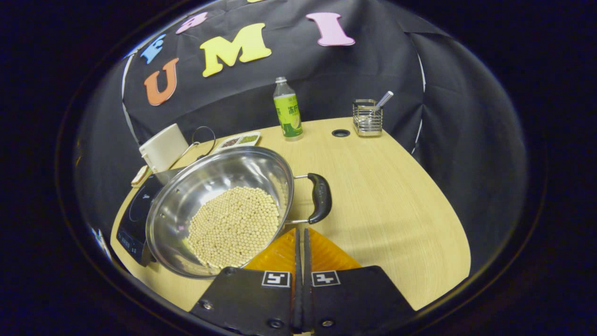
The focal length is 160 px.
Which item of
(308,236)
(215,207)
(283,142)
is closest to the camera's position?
(308,236)

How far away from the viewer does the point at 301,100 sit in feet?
2.015

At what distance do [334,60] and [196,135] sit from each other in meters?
0.817

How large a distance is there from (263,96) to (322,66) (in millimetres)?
308

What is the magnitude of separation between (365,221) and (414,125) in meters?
0.824

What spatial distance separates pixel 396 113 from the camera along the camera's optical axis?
622 mm

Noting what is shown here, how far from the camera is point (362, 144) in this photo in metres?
0.362

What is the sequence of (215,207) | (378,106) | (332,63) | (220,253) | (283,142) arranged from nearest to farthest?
(220,253) < (215,207) < (378,106) < (283,142) < (332,63)

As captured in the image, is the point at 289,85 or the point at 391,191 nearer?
the point at 391,191

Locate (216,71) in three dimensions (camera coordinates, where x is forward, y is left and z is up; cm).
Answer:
(49.6, 39.1, 53.0)

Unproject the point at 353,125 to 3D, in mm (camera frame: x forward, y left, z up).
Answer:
(474, -186, 166)

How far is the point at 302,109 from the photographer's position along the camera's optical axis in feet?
2.098

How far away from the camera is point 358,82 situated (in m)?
0.552

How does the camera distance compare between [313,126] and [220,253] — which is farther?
[313,126]

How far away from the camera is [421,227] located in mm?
147

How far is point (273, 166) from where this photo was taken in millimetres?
246

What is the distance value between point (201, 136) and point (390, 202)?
87.2cm

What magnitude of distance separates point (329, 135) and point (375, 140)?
13.9 centimetres

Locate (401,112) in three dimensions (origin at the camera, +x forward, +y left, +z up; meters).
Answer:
(0.614, -0.545, 0.342)

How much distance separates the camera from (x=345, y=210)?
0.690ft

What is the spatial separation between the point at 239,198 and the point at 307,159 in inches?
6.97

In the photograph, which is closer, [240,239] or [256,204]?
[240,239]

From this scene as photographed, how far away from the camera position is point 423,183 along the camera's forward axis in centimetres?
21.2
